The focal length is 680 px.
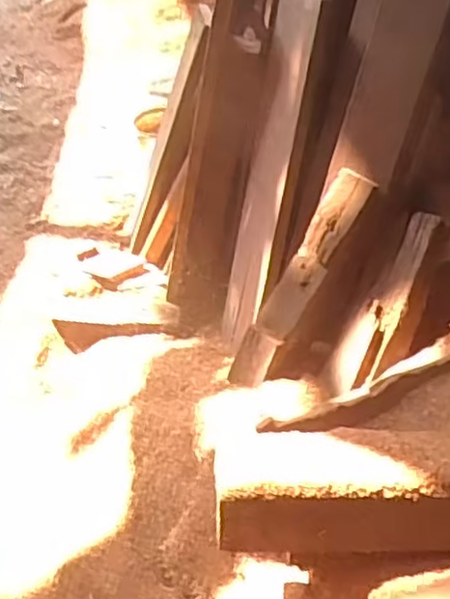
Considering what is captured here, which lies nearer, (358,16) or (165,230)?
(358,16)

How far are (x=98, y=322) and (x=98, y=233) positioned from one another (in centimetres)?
49.7

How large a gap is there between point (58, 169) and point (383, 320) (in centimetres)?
161.9

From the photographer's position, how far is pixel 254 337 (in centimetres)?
120.0

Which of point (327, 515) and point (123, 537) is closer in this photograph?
point (327, 515)

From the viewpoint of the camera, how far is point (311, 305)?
117.0cm

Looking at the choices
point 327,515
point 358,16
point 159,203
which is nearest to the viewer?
point 327,515

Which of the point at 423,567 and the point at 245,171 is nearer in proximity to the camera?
the point at 423,567

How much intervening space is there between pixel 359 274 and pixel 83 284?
33.50 inches

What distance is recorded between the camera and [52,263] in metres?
1.914

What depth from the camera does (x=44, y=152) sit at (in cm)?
250.1

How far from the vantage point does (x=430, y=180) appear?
44.42 inches

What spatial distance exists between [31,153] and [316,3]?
1.557 meters

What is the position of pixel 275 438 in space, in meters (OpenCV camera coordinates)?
(0.058, 0.160, 0.772)

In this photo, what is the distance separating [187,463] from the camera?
1118 mm

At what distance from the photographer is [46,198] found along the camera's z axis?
2285mm

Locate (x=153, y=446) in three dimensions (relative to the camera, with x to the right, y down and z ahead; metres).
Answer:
(-0.126, 0.257, 1.181)

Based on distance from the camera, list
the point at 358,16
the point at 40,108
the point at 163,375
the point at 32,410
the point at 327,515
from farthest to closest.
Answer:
the point at 40,108 → the point at 32,410 → the point at 163,375 → the point at 358,16 → the point at 327,515

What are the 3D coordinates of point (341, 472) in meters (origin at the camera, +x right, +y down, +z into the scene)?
(0.123, 0.182, 0.704)

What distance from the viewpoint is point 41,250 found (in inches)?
78.54

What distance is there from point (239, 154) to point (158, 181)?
0.963ft

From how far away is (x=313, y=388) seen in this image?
1151 millimetres

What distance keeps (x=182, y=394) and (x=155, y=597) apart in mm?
402
